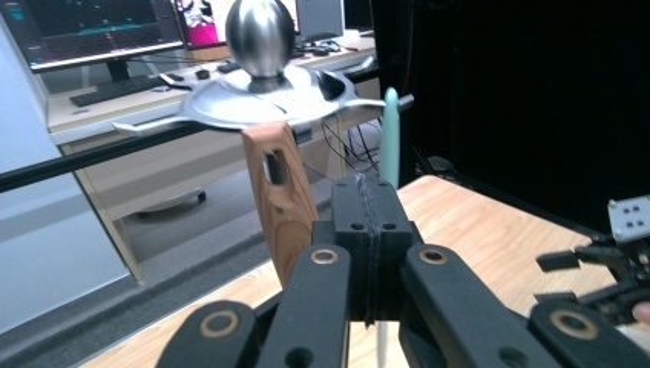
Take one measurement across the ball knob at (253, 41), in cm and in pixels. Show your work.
Actual span ≈ 2.9 cm
Edges: (227, 41), (295, 41)
Apparent span = 295 - 227 = 68 px
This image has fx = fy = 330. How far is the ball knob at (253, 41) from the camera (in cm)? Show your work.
Depth = focal length * actual span / apparent span = 330 * 2.9 / 68 = 14.1 cm
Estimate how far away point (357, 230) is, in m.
0.081
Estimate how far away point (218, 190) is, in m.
2.068
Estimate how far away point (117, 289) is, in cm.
139.8
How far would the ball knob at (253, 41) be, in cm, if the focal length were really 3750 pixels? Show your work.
Depth = focal length * actual span / apparent span = 3750 * 2.9 / 68 = 159.9 cm
